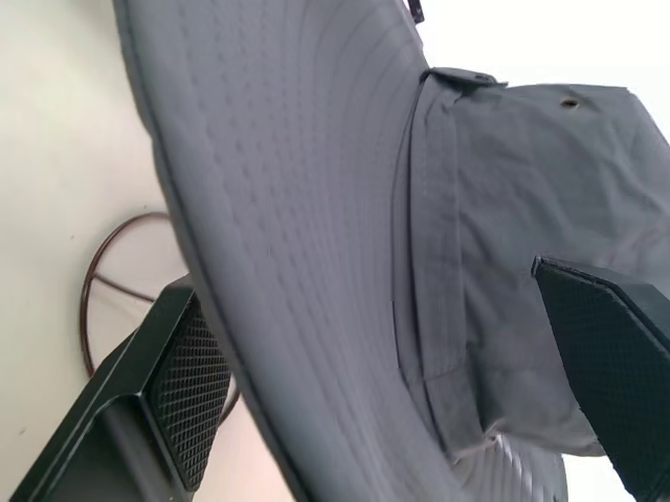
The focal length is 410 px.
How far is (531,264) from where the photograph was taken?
0.141m

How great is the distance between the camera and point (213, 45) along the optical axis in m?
0.066

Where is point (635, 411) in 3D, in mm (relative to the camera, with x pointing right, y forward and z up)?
(52, 69, -27)

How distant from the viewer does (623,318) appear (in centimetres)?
7.1

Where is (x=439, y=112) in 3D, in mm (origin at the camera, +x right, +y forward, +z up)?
(44, 168, 56)

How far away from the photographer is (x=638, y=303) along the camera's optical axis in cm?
7.1

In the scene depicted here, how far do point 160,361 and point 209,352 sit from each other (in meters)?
0.014

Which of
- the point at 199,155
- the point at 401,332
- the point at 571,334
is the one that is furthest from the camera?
the point at 401,332

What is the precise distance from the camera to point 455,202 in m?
0.149

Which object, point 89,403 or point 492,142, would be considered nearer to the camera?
point 89,403

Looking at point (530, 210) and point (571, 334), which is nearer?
point (571, 334)

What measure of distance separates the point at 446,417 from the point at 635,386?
75 mm

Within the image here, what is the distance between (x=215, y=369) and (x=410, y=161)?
107 mm

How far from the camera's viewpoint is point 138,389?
58 mm

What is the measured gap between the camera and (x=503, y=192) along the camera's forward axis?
15.3 centimetres

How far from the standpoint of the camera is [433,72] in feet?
0.592

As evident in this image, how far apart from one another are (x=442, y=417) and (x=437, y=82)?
0.443 ft

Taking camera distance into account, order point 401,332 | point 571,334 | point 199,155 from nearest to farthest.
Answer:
point 199,155, point 571,334, point 401,332

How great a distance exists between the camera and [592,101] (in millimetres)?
164

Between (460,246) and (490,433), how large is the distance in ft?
0.212

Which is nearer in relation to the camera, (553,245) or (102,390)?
(102,390)

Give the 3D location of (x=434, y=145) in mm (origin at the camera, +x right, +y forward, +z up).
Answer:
(40, 158, 40)
